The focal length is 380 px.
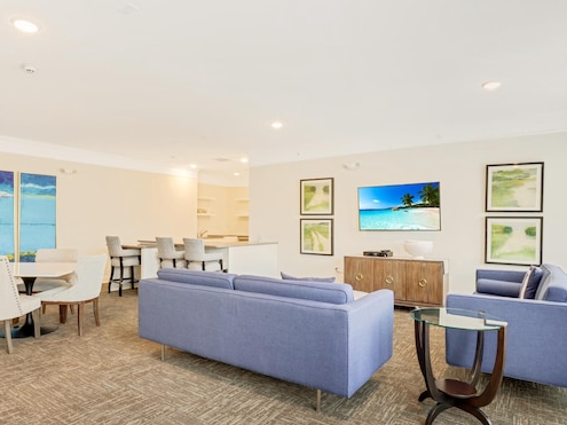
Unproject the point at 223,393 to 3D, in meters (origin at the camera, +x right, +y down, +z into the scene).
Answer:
(-0.43, 1.30, 2.68)

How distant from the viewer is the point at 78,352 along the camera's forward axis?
135 inches

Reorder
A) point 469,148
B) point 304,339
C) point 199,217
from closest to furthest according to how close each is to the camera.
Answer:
point 304,339
point 469,148
point 199,217

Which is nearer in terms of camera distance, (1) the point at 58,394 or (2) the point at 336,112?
(1) the point at 58,394

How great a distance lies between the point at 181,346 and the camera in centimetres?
309

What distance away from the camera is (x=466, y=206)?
17.8 feet

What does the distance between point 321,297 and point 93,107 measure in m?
3.55

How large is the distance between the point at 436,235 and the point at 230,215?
656 centimetres

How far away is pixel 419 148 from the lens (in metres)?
5.80

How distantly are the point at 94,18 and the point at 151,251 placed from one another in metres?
4.42

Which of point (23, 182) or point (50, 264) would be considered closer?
point (50, 264)

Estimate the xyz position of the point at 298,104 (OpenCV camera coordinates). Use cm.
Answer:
(16, -124, 445)

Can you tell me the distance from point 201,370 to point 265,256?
12.5 feet

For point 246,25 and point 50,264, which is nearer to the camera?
point 246,25

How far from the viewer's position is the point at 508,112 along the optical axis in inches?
192

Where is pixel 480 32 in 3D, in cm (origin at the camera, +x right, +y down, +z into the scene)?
(139, -127, 284)

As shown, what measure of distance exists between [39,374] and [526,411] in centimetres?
355

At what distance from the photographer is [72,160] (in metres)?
6.68

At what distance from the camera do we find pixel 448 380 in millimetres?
2639

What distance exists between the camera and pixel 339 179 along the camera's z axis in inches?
256

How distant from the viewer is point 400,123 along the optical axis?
534cm

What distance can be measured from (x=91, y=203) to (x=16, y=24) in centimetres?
487

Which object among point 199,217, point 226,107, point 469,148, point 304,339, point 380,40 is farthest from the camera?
point 199,217
